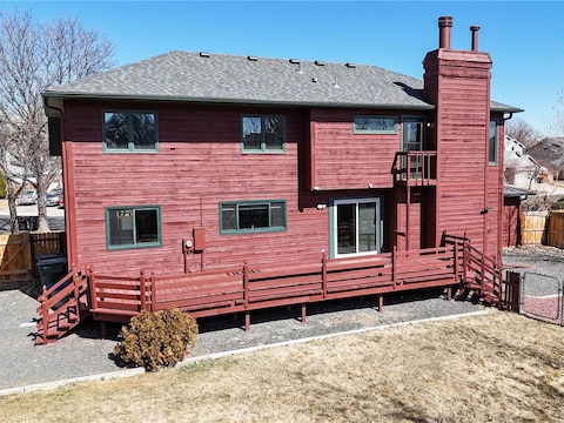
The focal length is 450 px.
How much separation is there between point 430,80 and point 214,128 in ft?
23.4

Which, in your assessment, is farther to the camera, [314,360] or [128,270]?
[128,270]

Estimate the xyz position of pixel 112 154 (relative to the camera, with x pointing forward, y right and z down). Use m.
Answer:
(12.27, -4.46, -1.50)

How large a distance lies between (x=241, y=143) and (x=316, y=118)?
7.74ft

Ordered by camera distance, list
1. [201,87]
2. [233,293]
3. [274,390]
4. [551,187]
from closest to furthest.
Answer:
[274,390] < [233,293] < [201,87] < [551,187]

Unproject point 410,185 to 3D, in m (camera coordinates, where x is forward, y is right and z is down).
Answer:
(14.02, 4.03, -0.83)

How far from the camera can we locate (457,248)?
12882 millimetres

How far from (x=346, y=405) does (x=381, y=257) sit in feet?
18.5

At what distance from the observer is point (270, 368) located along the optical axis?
29.7 ft

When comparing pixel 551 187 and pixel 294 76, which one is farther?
pixel 551 187

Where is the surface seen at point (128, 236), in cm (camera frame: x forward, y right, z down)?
(1263, -415, 69)

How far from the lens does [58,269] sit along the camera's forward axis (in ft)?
47.3

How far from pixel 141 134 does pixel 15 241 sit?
7.71 metres

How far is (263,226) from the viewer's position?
13909mm

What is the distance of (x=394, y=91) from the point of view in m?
15.2

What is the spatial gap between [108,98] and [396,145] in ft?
28.0

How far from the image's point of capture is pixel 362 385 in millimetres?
8262

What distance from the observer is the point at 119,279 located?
410 inches

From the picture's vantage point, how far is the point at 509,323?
11.3m

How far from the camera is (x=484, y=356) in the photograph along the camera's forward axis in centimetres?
933

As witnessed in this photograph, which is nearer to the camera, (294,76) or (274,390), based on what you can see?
(274,390)

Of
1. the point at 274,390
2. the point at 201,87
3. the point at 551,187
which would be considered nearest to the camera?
the point at 274,390

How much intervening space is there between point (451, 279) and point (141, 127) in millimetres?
9708
